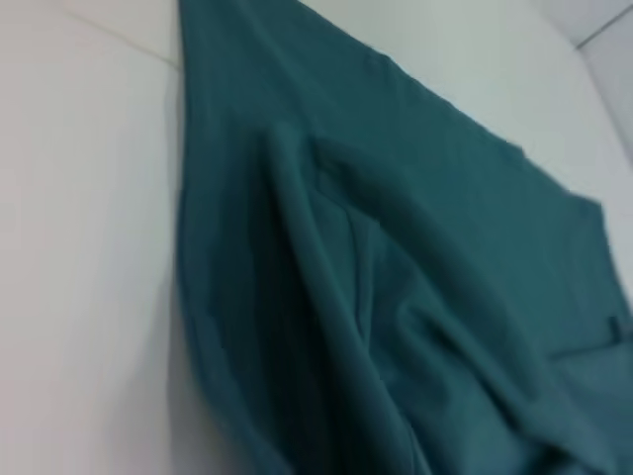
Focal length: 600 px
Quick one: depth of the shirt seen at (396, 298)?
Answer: 0.307 m
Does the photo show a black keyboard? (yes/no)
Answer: no
